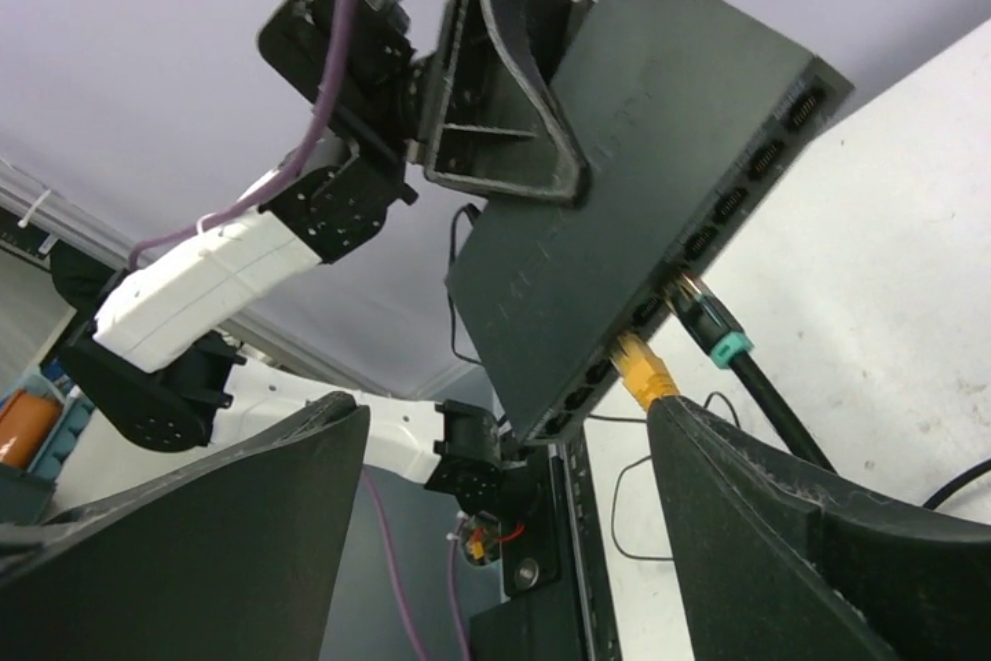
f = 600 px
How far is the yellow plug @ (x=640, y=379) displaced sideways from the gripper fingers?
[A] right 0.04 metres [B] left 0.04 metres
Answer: [A]
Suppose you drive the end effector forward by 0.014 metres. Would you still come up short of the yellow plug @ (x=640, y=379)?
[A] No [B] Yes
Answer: [B]
